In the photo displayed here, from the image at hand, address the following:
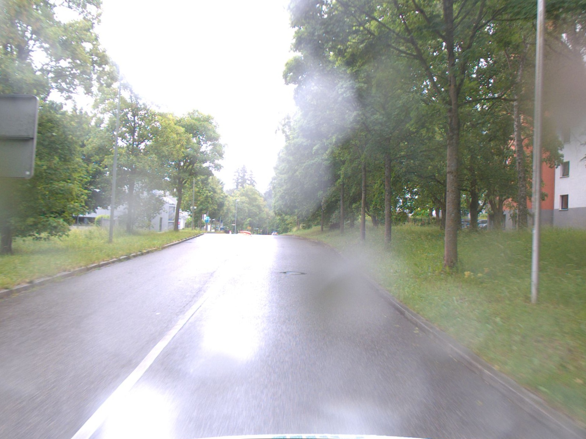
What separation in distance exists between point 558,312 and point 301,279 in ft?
24.2

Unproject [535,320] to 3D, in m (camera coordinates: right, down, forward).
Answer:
(3.18, 1.26, 7.80)

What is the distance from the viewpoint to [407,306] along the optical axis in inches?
391

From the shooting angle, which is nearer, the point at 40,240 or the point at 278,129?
the point at 40,240

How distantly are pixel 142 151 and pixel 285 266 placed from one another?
25720 millimetres

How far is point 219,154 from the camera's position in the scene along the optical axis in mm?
51537

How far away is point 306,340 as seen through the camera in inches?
289

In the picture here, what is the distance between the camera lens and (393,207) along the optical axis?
2836 cm

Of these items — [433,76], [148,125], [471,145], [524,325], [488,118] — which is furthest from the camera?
[148,125]

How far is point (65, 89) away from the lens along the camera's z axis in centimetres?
2154

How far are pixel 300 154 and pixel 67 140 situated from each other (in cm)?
2445

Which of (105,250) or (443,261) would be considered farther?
(105,250)

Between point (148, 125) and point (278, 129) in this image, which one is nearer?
point (148, 125)

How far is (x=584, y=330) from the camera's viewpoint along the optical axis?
23.0ft

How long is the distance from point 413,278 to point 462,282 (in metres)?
1.08

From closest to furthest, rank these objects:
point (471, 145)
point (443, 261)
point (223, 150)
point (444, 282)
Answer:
1. point (444, 282)
2. point (443, 261)
3. point (471, 145)
4. point (223, 150)

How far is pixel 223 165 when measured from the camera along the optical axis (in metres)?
50.9

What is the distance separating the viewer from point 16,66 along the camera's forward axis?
1652 centimetres

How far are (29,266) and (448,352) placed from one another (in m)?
10.1

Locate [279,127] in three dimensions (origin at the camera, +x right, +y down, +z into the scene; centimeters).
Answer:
(-152, -969, 6510)

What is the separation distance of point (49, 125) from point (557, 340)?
19912mm

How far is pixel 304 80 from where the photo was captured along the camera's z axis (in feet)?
76.2

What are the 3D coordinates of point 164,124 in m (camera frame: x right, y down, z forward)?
(-8.93, -6.32, 41.11)
